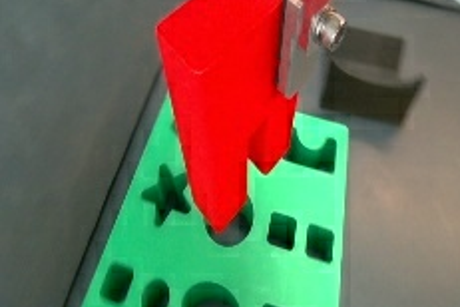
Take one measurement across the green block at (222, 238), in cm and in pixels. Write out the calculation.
Actual span ≈ 23.0 cm
Edge pixels: (114, 229), (342, 249)
Span in the image = √((342 − 114)² + (249 − 229)²) = 229 px
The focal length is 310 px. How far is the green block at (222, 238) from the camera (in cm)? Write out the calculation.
Distance from the camera = focal length × actual span ÷ span in the image = 310 × 23.0 ÷ 229 = 31.1 cm
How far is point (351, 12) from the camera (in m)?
0.552
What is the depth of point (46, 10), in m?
0.326
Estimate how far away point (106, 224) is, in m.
0.368
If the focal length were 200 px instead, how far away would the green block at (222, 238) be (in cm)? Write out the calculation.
Distance from the camera = focal length × actual span ÷ span in the image = 200 × 23.0 ÷ 229 = 20.1 cm
